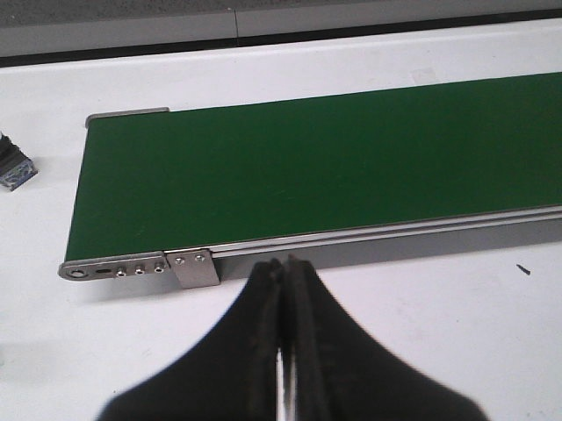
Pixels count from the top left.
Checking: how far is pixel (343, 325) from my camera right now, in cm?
8.3 cm.
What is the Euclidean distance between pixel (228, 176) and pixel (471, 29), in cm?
42.0 cm.
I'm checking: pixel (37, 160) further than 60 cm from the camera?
No.
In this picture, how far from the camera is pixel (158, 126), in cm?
40.4 cm.
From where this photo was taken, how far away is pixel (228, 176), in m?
0.370 m.
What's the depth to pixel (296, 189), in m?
0.362 m.
